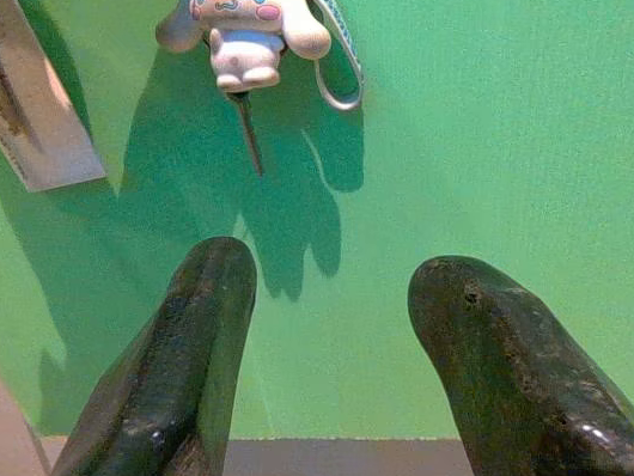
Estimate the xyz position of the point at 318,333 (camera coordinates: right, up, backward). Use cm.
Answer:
(0.0, -5.4, -27.5)

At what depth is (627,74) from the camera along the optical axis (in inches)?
7.45

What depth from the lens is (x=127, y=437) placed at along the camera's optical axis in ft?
0.18

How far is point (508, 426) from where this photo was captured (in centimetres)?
6.7

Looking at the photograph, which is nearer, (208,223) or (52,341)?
(208,223)

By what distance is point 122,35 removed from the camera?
0.615ft

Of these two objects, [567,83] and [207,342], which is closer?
[207,342]

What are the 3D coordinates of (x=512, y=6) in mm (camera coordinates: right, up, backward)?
(71, 85, -178)

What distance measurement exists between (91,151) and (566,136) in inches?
8.11

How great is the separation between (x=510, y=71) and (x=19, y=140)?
0.21m

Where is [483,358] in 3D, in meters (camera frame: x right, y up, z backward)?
(0.025, -0.018, -0.074)

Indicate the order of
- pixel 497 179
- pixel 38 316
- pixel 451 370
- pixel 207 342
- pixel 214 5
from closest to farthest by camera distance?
1. pixel 207 342
2. pixel 451 370
3. pixel 214 5
4. pixel 497 179
5. pixel 38 316

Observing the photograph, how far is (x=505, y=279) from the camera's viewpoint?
0.08 metres

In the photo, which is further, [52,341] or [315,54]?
[52,341]

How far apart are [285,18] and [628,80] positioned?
0.14 meters

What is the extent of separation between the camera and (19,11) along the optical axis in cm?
17.8

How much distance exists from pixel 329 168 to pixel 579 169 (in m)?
0.11

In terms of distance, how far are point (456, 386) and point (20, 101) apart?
0.678 ft

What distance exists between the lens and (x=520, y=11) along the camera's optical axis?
0.18 meters

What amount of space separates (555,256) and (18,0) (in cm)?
25.9

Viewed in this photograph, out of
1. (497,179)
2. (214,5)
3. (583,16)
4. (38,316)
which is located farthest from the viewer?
(38,316)

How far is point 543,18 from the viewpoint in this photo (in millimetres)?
179

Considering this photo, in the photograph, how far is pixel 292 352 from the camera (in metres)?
0.28
